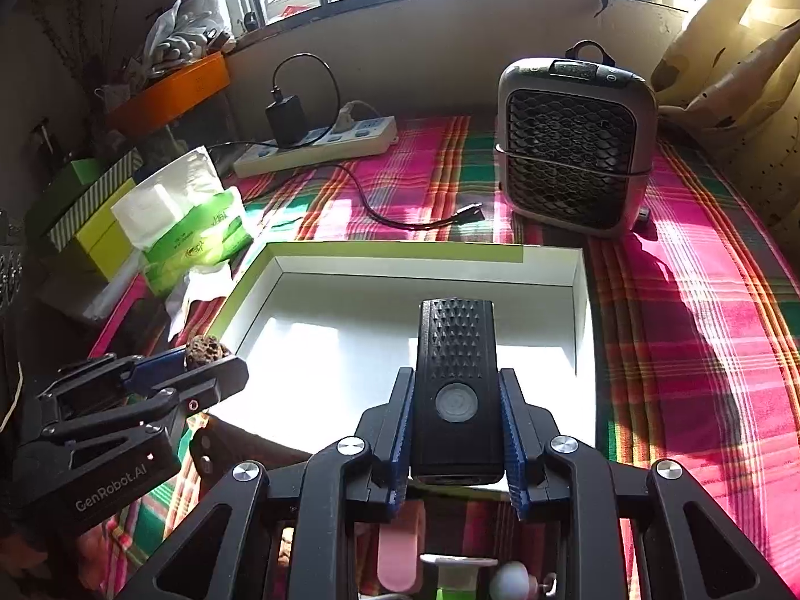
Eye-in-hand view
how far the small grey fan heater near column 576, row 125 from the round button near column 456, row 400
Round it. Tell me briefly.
That's roughly 19 centimetres.
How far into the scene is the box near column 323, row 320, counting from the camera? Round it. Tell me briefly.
I'd estimate 24 centimetres.
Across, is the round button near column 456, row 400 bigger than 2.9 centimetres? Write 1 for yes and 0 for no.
0
